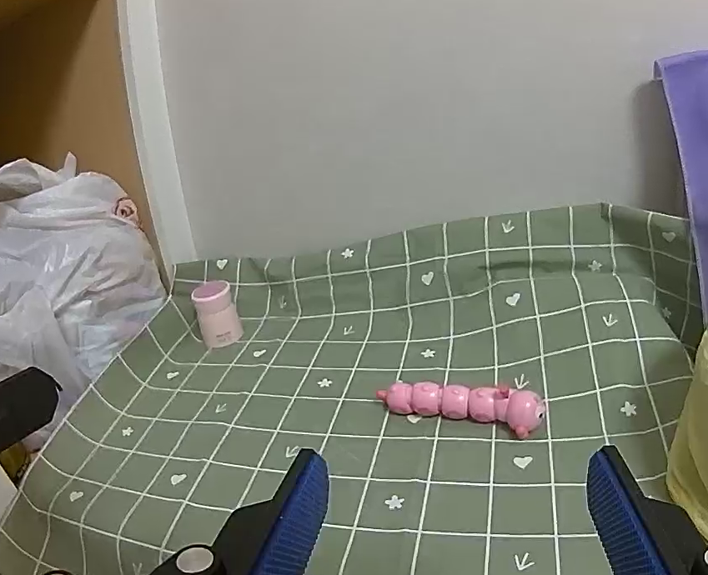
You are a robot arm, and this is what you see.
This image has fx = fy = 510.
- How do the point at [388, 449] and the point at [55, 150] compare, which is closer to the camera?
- The point at [388, 449].
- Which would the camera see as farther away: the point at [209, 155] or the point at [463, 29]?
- The point at [209, 155].
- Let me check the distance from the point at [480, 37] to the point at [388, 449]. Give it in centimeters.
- 42.2 centimeters.
